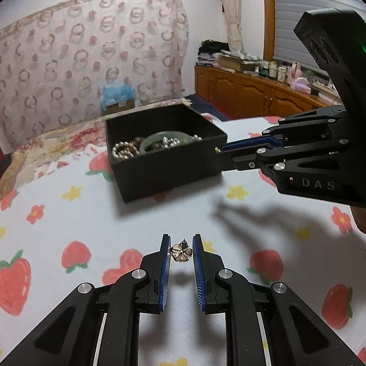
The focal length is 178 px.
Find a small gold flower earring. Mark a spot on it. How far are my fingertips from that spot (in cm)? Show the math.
Where the fingertips would meet: at (181, 241), depth ~ 13.1 cm
Small gold flower earring: at (181, 253), depth ~ 12.5 cm
Forward = object depth - fingertip depth = 12.5 - 13.1 = -0.6 cm
Right of the fingertips ~ 0.0 cm
Down from the fingertips ~ 0.7 cm
Distance = sqrt(forward**2 + right**2 + down**2) = sqrt((-0.6)**2 + 0.0**2 + 0.7**2) = 0.9 cm
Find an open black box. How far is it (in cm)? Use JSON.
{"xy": [165, 167], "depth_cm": 18.1}
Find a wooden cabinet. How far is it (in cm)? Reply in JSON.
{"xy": [254, 91], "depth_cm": 127.1}
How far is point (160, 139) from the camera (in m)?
0.24
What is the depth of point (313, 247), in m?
0.15
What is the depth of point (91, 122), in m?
1.07
